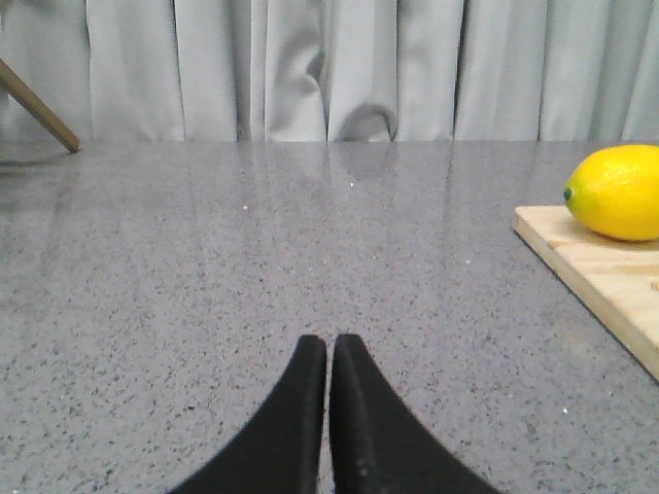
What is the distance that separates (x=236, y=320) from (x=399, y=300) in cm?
10.1

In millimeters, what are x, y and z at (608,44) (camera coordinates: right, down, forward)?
(373, -244, 688)

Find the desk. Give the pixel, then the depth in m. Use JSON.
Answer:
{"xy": [258, 258], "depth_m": 0.375}

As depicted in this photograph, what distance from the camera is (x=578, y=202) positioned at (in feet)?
1.129

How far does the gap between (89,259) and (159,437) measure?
20.0cm

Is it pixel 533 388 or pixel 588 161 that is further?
pixel 588 161

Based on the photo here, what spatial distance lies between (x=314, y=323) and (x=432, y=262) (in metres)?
0.114

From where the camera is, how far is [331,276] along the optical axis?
1.140 feet

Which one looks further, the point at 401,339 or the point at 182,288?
the point at 182,288

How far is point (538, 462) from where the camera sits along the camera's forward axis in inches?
8.04

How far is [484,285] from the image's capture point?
0.336 metres

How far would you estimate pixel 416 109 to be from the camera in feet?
2.351

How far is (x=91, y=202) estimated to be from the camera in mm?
489

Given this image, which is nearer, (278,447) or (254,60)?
(278,447)

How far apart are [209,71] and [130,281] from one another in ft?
1.379

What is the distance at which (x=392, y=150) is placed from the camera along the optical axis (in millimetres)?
668

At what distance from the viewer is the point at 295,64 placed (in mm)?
695

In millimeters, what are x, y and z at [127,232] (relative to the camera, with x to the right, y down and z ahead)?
(-168, 5, 422)
